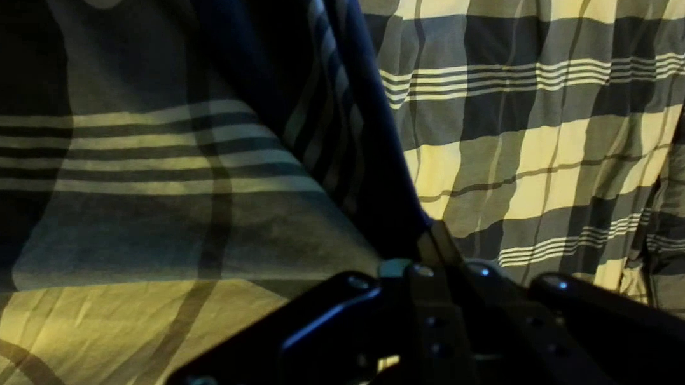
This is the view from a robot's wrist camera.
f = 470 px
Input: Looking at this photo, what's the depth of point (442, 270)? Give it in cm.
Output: 12.9 cm
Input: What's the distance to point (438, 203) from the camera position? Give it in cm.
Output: 65.5 cm
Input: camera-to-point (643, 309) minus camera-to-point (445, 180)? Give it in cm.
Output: -53.1 cm
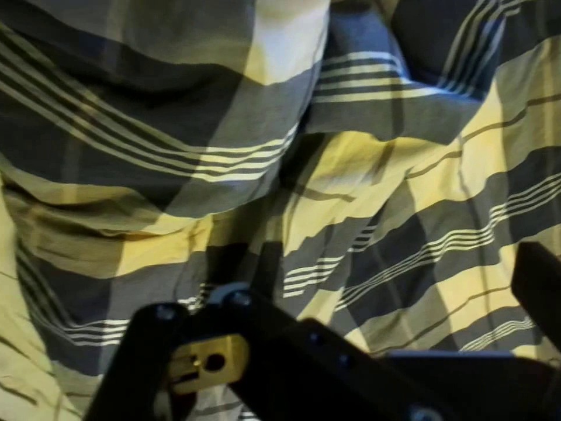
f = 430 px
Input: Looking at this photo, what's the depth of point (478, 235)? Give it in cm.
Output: 61.7 cm
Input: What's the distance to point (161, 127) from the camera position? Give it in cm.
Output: 28.3 cm
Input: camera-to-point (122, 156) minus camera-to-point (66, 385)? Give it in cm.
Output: -22.3 cm
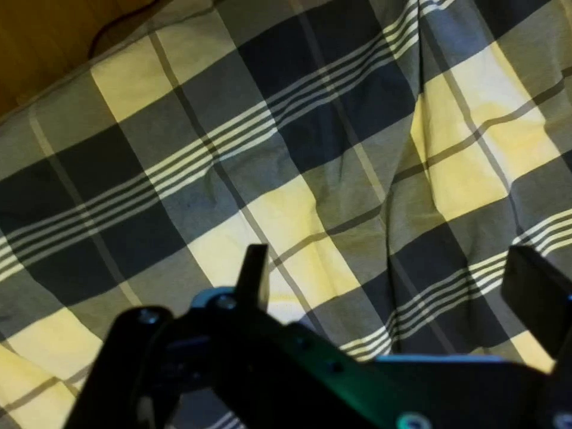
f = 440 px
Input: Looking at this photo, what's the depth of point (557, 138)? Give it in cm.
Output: 47.1 cm
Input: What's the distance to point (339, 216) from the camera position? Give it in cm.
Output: 50.0 cm
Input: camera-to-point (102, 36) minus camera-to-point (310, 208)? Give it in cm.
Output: 68.6 cm
